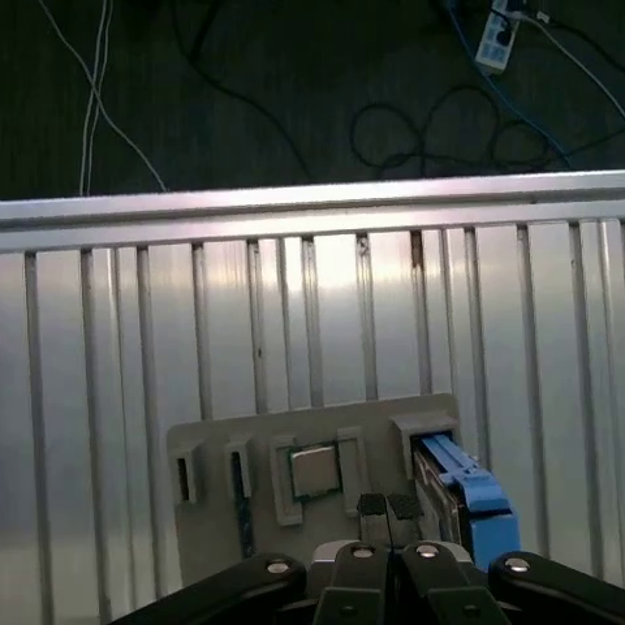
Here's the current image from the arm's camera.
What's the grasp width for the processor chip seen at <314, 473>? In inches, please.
1.2in.
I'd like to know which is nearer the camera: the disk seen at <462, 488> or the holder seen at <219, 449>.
The disk.
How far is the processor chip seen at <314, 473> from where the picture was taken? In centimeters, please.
35.6cm.
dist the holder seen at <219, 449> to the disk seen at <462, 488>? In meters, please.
0.199m.
